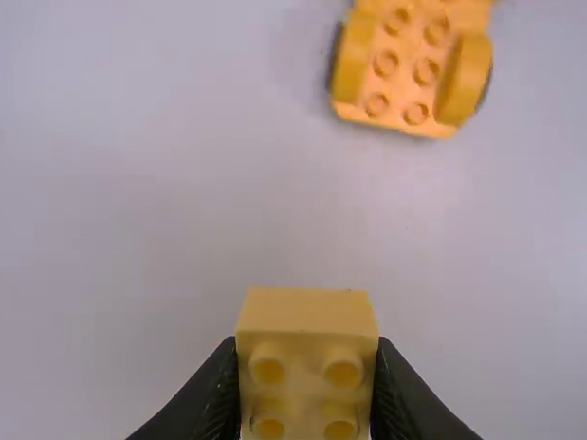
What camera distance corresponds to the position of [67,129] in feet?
0.566

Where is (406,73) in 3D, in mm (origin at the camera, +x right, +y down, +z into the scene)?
(42, -55, 137)

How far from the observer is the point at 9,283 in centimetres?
19.0

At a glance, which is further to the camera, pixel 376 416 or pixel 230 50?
pixel 230 50

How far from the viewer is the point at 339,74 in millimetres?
134

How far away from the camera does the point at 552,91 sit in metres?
0.153

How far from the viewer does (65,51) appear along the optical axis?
166mm

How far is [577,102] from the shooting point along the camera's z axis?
6.02 inches

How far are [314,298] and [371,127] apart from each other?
0.092 m

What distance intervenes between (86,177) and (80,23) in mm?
68

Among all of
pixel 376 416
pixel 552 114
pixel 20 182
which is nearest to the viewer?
pixel 376 416

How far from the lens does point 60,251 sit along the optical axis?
0.184m

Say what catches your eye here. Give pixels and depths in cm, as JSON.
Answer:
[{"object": "pale-yellow block", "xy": [307, 312], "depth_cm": 9.1}]

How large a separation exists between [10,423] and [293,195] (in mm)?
203

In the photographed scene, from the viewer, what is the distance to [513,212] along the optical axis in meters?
0.163

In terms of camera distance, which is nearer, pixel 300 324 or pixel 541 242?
pixel 300 324

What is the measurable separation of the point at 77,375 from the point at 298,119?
176mm

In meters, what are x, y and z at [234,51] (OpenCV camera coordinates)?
(-0.025, -0.073, 0.160)
